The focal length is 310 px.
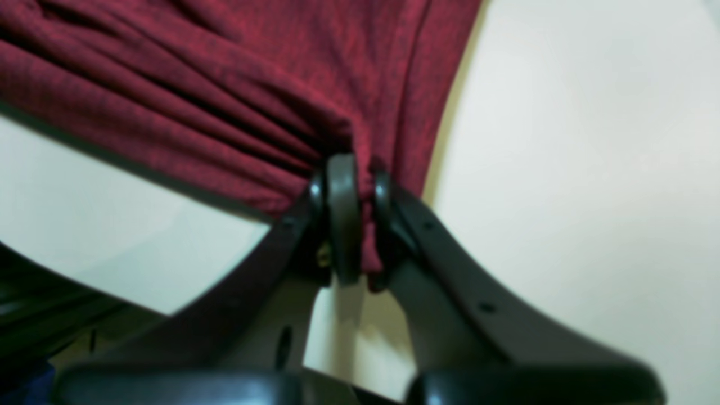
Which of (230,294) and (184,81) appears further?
(184,81)

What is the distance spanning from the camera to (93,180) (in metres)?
0.119

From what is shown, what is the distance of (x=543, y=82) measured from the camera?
0.421 ft

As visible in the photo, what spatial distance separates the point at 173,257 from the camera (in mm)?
121

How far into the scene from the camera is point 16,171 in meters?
0.116

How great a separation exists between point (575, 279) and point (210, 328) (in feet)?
0.464

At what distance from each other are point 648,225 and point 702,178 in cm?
3.7

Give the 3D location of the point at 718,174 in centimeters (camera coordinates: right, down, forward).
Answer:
(16.7, -1.4, 14.1)

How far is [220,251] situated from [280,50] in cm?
8.6

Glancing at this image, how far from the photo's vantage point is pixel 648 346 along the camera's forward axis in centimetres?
13.7

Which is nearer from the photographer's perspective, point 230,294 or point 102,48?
point 230,294

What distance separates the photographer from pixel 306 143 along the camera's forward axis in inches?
4.87

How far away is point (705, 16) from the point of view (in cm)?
14.0

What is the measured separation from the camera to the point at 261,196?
11.9cm

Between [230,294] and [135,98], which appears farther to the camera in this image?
[135,98]

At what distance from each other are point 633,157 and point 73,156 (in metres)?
0.233

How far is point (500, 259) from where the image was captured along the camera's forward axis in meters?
0.126

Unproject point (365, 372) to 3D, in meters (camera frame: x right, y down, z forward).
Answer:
(0.002, 0.067, 0.122)

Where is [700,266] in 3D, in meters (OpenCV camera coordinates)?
(0.157, 0.029, 0.139)
